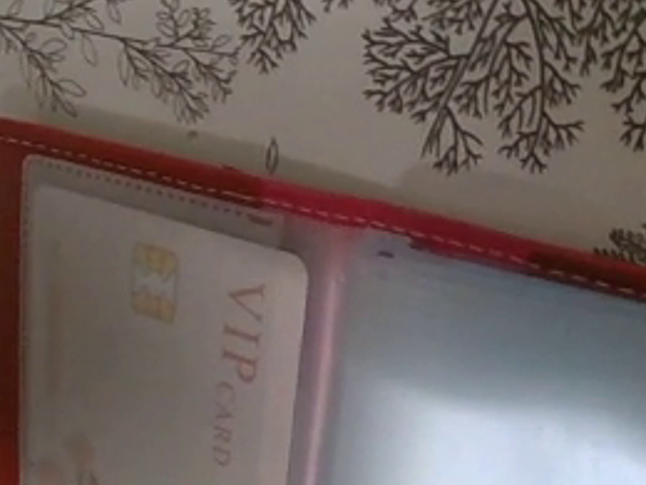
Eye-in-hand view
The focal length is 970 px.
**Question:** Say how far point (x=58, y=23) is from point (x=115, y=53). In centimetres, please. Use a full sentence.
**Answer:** The direct distance between point (x=58, y=23) and point (x=115, y=53) works out to 1.3 cm.

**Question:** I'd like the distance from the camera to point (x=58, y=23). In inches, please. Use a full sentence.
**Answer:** The depth of point (x=58, y=23) is 6.5 in.

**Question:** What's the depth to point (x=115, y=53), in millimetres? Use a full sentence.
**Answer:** The z-distance from the camera to point (x=115, y=53) is 160 mm.

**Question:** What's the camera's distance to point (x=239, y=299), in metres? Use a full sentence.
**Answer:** The estimated depth of point (x=239, y=299) from the camera is 0.144 m.

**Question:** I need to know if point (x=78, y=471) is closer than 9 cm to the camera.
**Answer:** No.

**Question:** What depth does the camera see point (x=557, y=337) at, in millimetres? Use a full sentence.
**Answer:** Along the camera's viewing axis, point (x=557, y=337) is 123 mm out.

